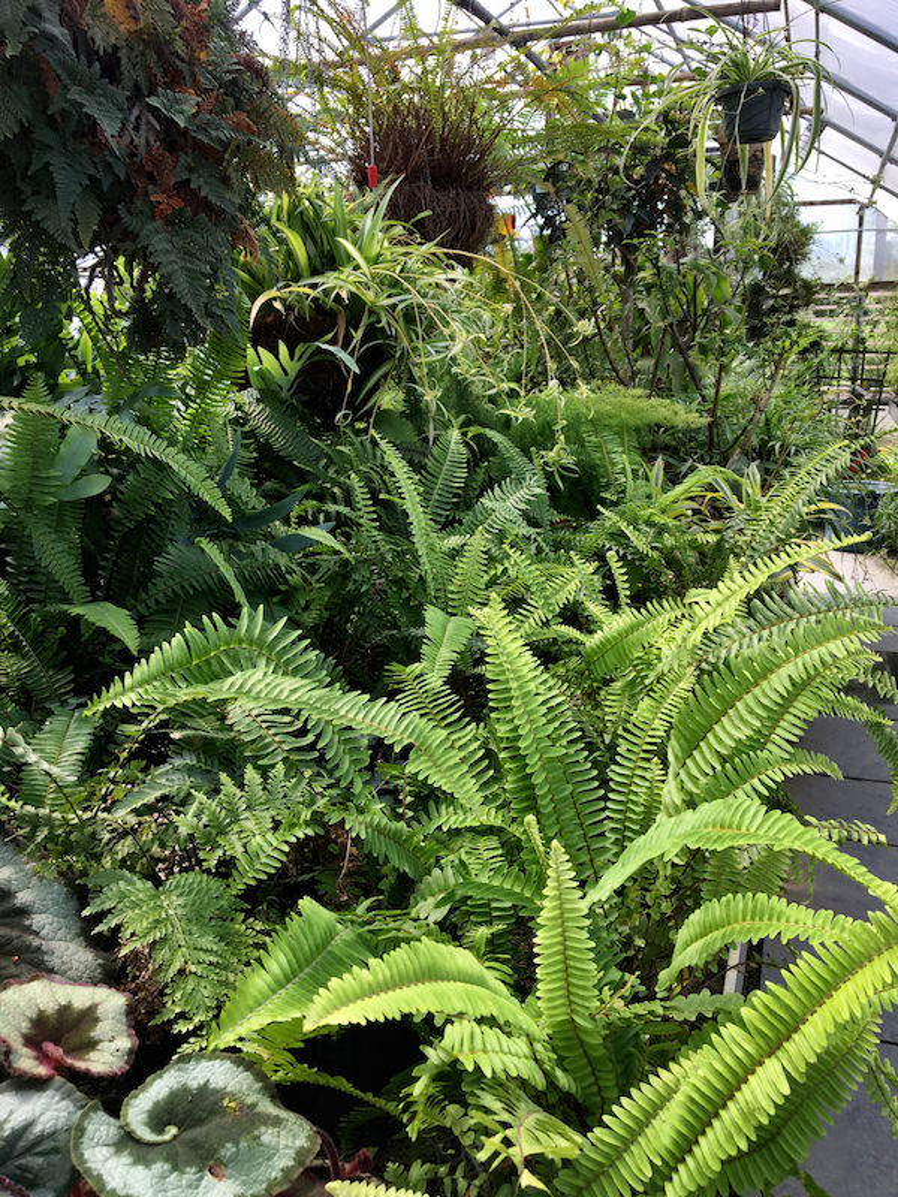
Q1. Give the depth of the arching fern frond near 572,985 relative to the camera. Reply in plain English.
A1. The arching fern frond near 572,985 sits about 1.36 metres away.

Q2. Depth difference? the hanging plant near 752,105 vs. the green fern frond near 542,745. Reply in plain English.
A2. Estimated 1.61 metres.

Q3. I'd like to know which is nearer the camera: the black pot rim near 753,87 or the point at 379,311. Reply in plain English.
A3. Pretty sure it's the point at 379,311.

